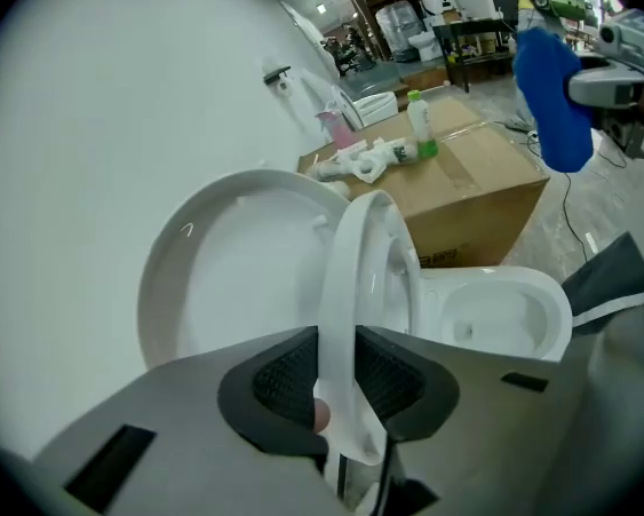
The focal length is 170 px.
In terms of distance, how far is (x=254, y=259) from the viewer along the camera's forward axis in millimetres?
230

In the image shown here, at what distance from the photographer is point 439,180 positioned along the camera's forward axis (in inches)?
14.24

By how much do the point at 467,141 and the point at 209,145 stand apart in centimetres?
80.2

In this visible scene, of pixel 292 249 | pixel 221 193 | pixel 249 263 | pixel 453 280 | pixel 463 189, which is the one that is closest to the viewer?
pixel 221 193

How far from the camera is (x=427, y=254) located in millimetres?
494

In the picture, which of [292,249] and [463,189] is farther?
[463,189]

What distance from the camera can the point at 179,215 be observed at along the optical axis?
5.99 inches

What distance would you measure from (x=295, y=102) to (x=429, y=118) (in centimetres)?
103.8

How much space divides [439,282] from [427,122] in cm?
45.0

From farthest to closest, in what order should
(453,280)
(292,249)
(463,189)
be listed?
(453,280)
(463,189)
(292,249)

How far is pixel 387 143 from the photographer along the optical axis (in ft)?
1.542

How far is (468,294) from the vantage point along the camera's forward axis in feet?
1.363

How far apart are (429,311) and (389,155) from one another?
1.594 feet

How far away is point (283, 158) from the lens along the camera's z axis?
0.739 m

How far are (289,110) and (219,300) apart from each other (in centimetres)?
117.6

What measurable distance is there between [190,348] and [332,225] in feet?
0.822

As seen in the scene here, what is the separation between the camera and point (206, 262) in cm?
16.3

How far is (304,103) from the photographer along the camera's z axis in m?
1.004

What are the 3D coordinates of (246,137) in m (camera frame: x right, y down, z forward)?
(-0.312, -0.476, 0.577)

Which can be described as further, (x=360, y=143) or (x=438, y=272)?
(x=360, y=143)

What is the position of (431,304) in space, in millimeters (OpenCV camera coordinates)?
(318, 143, 444)

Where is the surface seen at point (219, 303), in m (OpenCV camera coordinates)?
(-0.106, 0.048, 0.164)

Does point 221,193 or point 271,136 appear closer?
point 221,193
